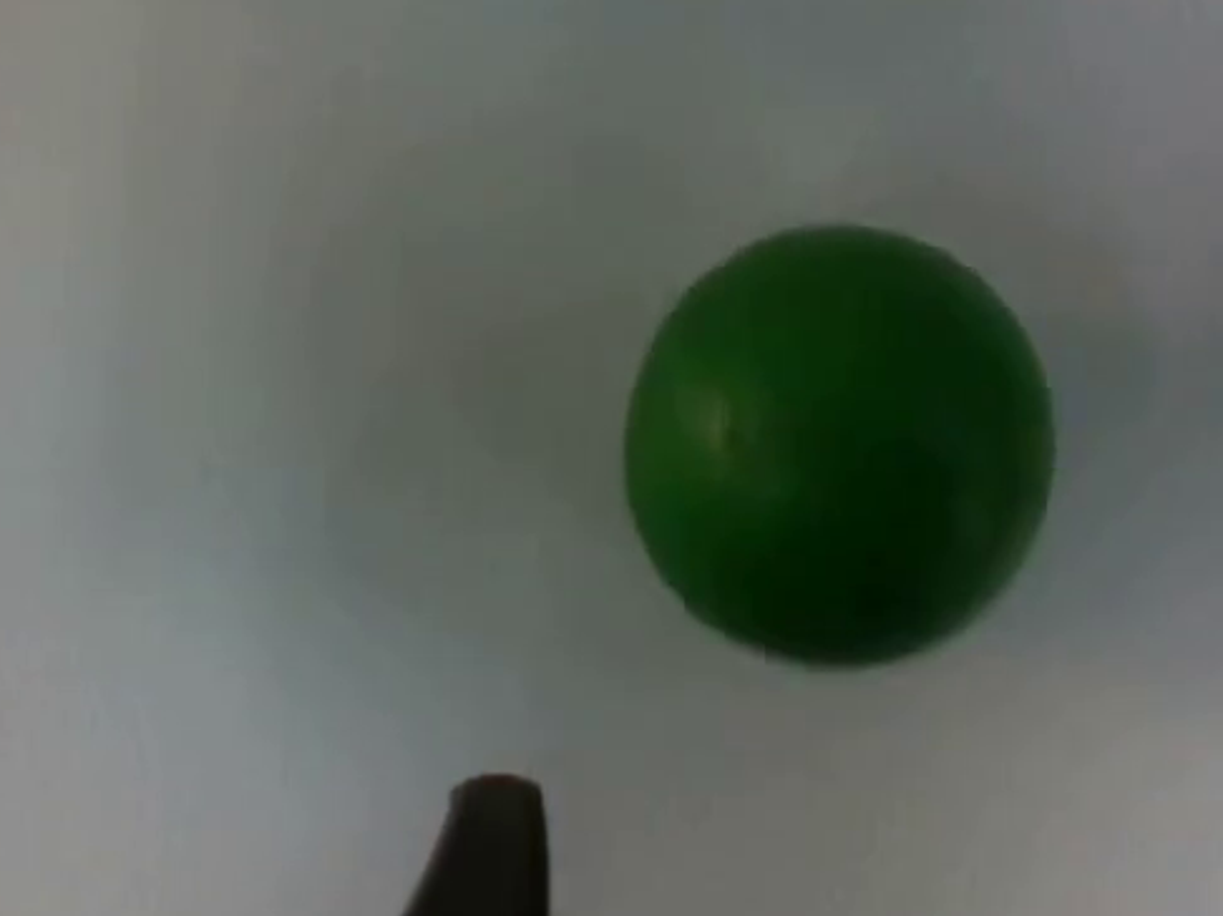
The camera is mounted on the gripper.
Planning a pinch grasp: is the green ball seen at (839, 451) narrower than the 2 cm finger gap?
no

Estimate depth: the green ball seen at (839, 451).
approximately 5.8 in

